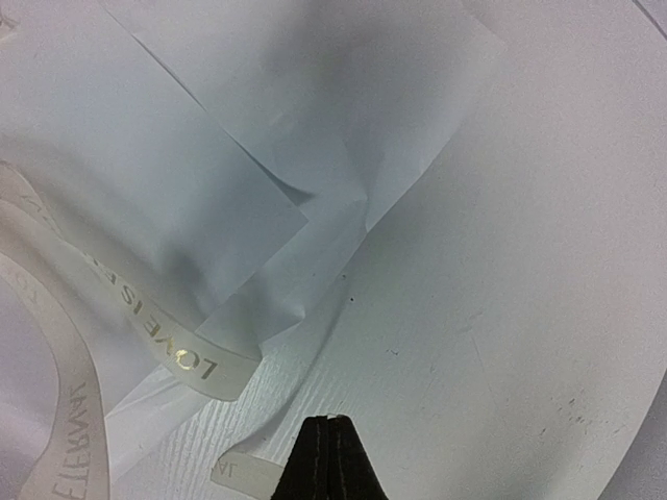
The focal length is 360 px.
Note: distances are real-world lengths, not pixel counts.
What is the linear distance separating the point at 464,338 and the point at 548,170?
4.93 inches

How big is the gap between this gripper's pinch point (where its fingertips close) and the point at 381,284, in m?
0.108

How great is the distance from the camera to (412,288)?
195mm

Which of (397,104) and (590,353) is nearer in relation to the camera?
(397,104)

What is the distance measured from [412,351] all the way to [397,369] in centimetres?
1.3

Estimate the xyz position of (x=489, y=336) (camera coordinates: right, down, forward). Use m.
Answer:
(0.102, 0.054, 0.205)

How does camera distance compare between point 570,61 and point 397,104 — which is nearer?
point 397,104

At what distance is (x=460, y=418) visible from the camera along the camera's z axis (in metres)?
0.207

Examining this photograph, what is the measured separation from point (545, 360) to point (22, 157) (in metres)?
0.334

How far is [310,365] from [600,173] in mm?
250

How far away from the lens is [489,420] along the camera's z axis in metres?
0.211

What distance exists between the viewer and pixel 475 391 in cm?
20.7

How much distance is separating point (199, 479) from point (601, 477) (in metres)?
0.381

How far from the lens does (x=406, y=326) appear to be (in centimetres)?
19.6

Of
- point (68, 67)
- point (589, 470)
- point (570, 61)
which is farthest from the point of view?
point (589, 470)

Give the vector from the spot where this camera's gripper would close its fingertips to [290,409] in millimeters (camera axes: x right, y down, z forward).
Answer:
(-23, 39, 96)

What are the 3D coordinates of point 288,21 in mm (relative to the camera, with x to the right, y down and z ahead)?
(-18, -109, 146)

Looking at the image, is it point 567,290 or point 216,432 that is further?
point 567,290

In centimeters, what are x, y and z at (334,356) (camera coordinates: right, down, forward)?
(0.4, 5.8, 19.1)

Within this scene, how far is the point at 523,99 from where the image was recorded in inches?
7.85

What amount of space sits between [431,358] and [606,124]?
229mm

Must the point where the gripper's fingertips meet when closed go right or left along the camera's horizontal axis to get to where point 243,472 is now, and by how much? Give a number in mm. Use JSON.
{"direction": "left", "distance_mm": 53}

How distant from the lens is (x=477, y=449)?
212 millimetres

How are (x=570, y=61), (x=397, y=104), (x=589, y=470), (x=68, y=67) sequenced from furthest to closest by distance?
(x=589, y=470) > (x=570, y=61) > (x=397, y=104) > (x=68, y=67)

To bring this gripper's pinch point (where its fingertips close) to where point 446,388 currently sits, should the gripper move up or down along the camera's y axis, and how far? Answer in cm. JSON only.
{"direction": "down", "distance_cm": 3.4}

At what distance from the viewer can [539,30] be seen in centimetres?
19.9

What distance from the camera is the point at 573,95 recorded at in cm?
20.6
